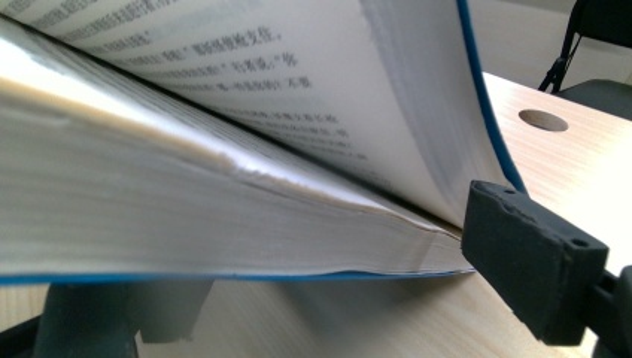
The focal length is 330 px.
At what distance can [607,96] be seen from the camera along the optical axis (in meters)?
1.05

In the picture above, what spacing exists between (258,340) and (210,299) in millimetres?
36

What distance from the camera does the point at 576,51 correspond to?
1238mm

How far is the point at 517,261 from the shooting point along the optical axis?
0.07m

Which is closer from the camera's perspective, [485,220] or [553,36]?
[485,220]

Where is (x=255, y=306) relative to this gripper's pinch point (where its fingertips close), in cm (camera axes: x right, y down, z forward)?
(-4.1, 6.3, 6.2)

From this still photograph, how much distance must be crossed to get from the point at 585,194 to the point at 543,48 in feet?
4.69

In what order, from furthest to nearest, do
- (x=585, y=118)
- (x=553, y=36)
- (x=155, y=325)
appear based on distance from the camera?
(x=553, y=36), (x=585, y=118), (x=155, y=325)

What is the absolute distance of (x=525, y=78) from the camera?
1444 millimetres

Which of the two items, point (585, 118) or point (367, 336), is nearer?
point (367, 336)

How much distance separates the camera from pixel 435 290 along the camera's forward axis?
18.8cm

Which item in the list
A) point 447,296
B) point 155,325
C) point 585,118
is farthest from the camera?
point 585,118

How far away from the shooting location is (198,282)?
0.603ft

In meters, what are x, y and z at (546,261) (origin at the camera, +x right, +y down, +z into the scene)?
(0.046, 0.017, 0.064)

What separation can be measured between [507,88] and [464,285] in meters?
0.34

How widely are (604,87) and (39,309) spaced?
1.52 metres

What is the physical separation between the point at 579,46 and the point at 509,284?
158.7cm

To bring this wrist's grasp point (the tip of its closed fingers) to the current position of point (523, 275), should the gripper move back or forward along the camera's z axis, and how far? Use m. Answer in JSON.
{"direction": "back", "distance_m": 0.042}

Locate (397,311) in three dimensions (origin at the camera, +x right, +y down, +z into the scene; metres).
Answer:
(0.045, 0.072, 0.177)

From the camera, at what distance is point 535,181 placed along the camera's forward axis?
0.27 m

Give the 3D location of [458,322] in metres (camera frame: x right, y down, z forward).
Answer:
(0.077, 0.077, 0.173)

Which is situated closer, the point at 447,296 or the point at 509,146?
the point at 447,296

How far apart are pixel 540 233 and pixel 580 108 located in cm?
43.1

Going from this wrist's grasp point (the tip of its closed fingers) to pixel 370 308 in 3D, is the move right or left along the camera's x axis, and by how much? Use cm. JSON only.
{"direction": "right", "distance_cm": 2.1}

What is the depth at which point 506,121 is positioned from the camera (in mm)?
350

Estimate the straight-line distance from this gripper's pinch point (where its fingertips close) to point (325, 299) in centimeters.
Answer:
9.1

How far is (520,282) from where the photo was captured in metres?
0.07
